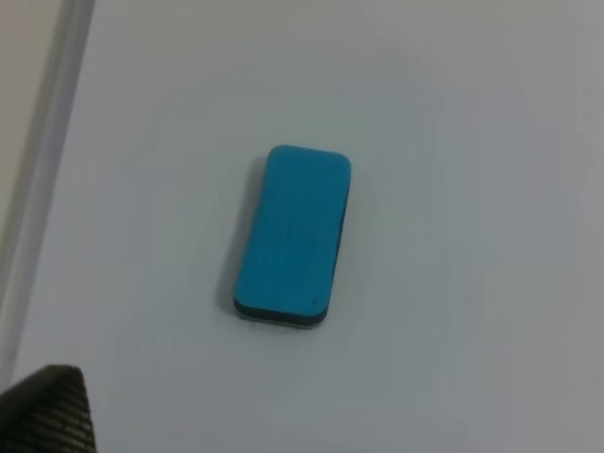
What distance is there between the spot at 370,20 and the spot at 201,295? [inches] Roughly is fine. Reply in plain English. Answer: The distance from the spot at 370,20 to the spot at 201,295 is 9 in.
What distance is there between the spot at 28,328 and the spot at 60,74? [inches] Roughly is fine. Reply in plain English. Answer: The distance from the spot at 28,328 to the spot at 60,74 is 8 in.
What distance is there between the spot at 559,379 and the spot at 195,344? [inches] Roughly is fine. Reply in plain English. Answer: The distance from the spot at 559,379 to the spot at 195,344 is 8 in.
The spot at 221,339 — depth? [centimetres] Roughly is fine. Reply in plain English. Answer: The spot at 221,339 has a depth from the camera of 44 cm.
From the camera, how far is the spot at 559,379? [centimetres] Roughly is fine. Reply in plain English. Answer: The spot at 559,379 sits 42 cm from the camera.
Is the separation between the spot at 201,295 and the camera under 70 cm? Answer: Yep
